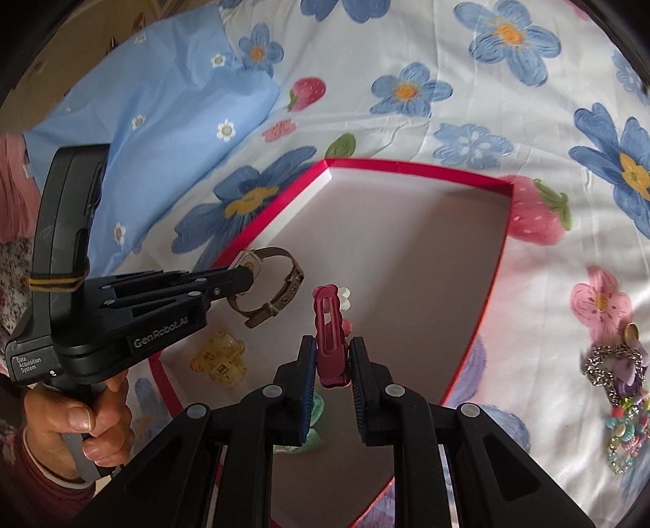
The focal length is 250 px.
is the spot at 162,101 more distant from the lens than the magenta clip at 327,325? Yep
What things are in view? Grippers, a hand, a box, a watch, a pink clip, a yellow clip, beaded jewelry, floral bedding
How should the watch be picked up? Grip it gently by the strap, so the face isn't scratched.
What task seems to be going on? Moving small accessories into or out of a box
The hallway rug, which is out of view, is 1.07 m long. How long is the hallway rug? 1.07 m
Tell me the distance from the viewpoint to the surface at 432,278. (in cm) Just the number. 16.5
